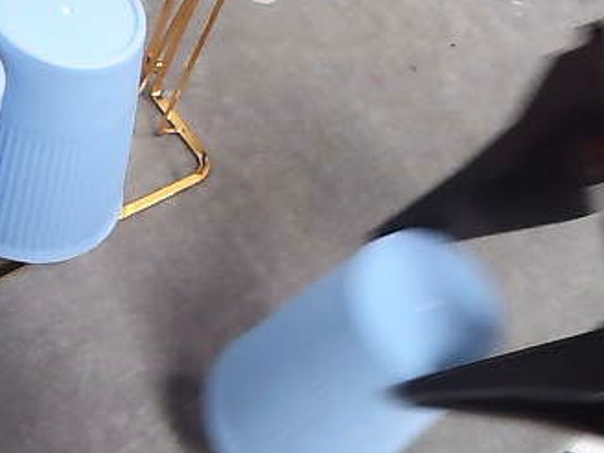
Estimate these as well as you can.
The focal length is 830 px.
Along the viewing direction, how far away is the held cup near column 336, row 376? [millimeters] roughly 283 mm
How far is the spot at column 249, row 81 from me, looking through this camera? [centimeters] roughly 52.8 cm
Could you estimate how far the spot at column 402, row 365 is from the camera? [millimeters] roughly 269 mm
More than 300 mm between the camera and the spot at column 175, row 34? yes
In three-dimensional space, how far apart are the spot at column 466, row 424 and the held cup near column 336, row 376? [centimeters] roughly 20.3 cm
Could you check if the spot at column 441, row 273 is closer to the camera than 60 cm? yes
